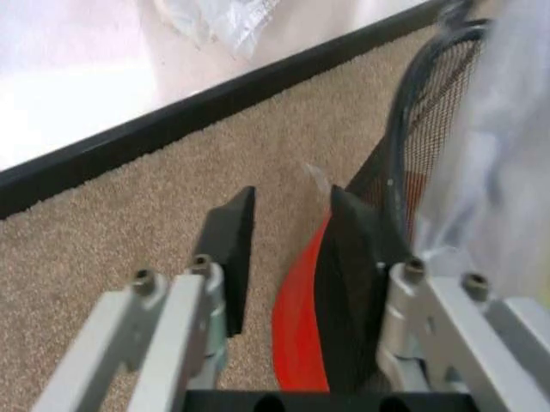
Work out how much farther point (97, 215) lies from the camera than point (45, 93) does. (Unit: cm) Answer in JSON. Answer: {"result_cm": 8.6}
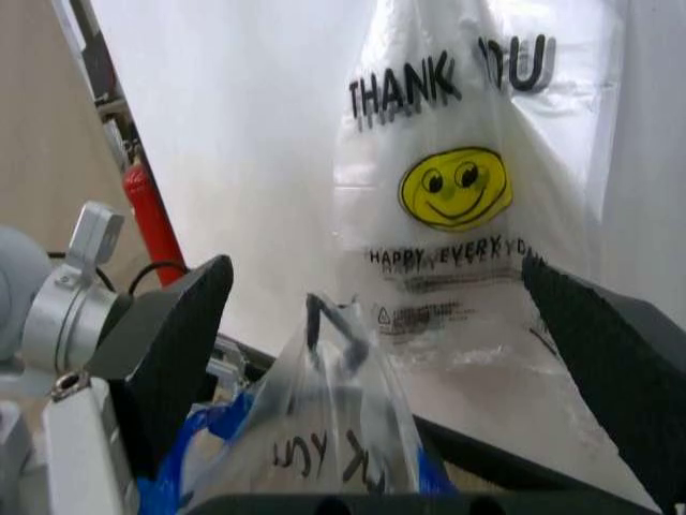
Work out how much farther point (479, 372) lies from the camera than the hanging bag at (471, 205) does. (Unit: cm) Answer in JSON. Answer: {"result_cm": 12.2}
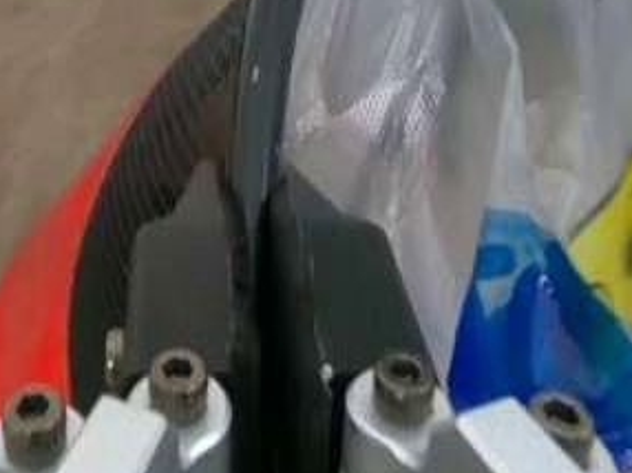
Work out how much farther point (34, 138) lies from the camera than point (288, 9) does. (Unit: cm) Answer in JSON. Answer: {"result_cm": 27.0}
